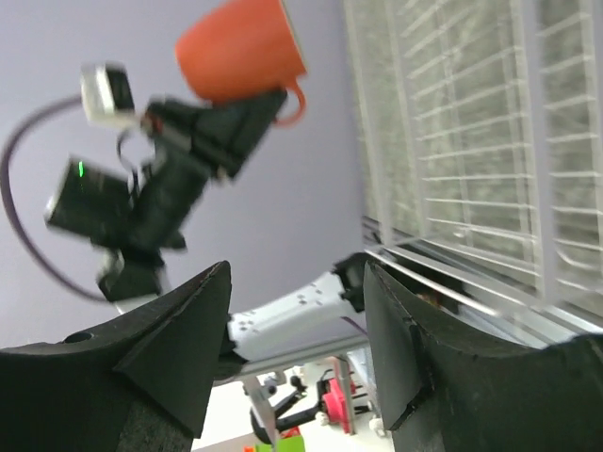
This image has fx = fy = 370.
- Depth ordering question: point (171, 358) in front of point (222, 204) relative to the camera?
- yes
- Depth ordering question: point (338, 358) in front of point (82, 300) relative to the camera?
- no
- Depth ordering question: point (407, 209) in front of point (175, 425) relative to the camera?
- no
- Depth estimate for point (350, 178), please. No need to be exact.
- approx. 34 in
